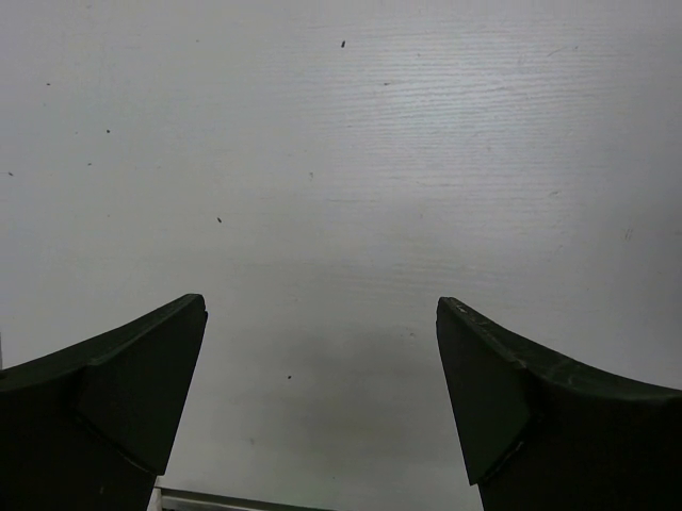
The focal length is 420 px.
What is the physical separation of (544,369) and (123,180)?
0.303 m

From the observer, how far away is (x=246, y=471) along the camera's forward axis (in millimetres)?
307

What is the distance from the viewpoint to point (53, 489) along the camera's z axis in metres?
0.074

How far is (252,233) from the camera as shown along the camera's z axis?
0.288 meters

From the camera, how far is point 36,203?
315mm

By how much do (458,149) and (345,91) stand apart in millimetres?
81

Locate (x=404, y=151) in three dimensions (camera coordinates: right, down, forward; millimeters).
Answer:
(45, -68, 265)

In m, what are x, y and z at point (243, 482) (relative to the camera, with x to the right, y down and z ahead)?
(-0.067, 0.166, 0.309)

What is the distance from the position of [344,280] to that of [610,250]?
6.44 inches

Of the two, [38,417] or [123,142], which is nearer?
[38,417]

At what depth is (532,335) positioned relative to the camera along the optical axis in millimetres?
263

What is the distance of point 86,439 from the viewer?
81 mm

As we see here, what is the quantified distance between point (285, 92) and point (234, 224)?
94mm

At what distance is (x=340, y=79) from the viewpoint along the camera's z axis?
0.877ft

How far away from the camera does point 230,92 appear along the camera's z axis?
281 mm

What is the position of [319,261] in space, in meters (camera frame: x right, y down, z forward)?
(-0.009, 0.001, 0.282)

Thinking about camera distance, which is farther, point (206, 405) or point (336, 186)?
point (206, 405)

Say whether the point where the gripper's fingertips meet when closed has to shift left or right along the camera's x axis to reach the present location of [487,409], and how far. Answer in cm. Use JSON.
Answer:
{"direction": "right", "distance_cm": 4.2}

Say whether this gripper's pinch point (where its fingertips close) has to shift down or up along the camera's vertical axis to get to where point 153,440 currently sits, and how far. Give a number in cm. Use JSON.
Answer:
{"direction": "down", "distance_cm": 3.1}

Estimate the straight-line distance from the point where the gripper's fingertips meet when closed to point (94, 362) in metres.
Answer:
0.078

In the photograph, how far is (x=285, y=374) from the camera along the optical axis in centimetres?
29.5

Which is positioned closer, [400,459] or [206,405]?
[400,459]

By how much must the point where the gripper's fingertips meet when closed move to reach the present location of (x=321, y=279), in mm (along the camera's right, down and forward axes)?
(-3, -3, 133)

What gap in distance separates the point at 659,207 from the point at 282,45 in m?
0.251

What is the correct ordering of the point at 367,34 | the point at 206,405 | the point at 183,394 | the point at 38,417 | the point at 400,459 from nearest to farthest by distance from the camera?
the point at 38,417
the point at 183,394
the point at 367,34
the point at 400,459
the point at 206,405

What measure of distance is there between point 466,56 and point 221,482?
1.117 feet

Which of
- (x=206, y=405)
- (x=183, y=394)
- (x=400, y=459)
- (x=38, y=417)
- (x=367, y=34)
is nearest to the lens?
(x=38, y=417)
